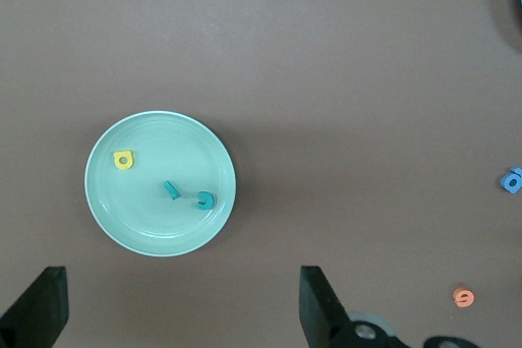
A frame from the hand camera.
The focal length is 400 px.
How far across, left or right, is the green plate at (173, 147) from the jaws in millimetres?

Left: 38mm.

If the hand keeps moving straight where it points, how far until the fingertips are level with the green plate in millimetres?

362mm.

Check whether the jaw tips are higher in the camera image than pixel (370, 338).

Yes.

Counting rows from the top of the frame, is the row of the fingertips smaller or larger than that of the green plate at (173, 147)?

Larger.

